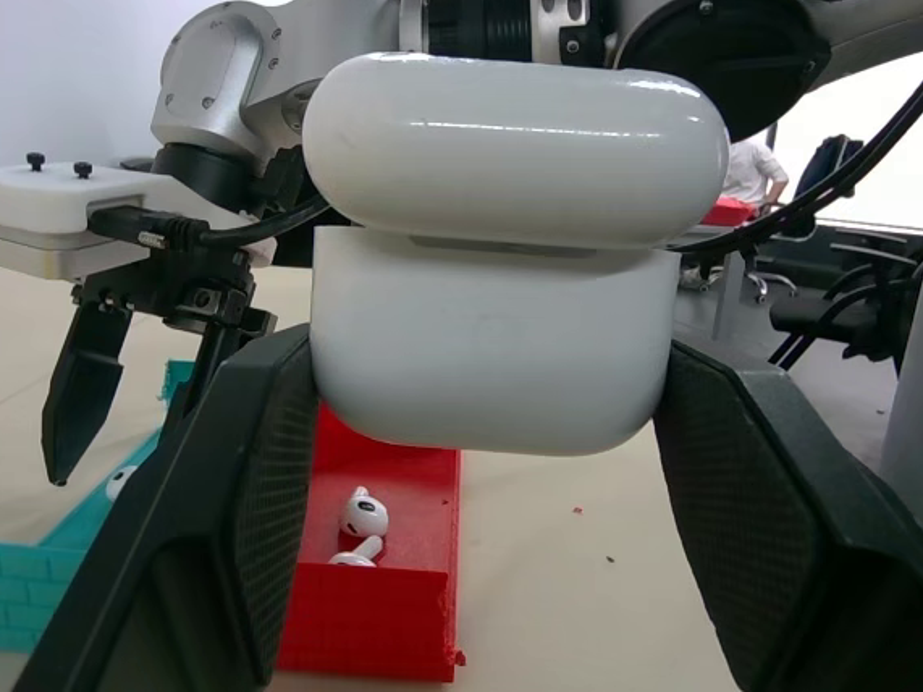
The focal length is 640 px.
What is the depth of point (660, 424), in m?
0.093
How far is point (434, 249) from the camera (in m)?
0.084
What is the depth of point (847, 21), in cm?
21.4
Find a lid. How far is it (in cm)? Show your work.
Pixel: (513, 149)
Edges: (304, 138), (725, 168)
Apparent size = √((725 − 304)² + (168 − 138)²) = 422 px
Actual size ≈ 5.0 cm
Distance from the camera = focal length × actual size ÷ apparent size = 640 × 5.0 ÷ 422 = 7.6 cm
